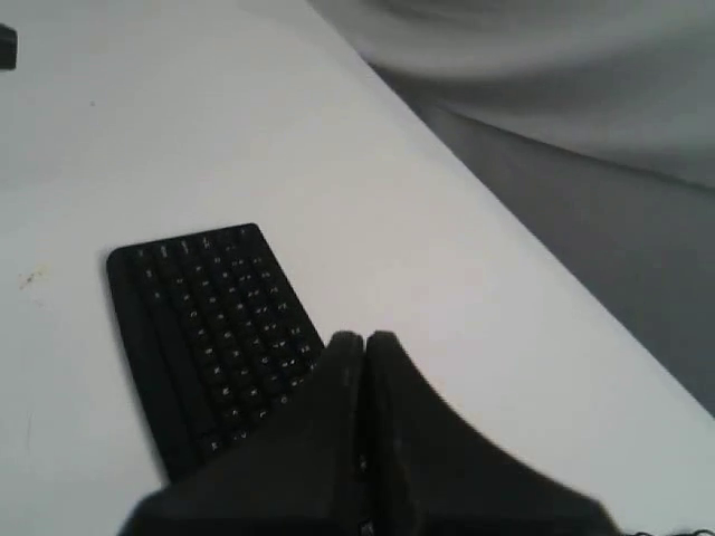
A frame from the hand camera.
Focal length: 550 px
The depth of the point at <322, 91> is 0.84 metres.
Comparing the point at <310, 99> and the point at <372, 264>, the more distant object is the point at <310, 99>.
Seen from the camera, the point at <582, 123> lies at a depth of 1.04 metres.
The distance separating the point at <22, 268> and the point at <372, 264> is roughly 0.33 metres.
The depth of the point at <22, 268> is 0.47 metres.
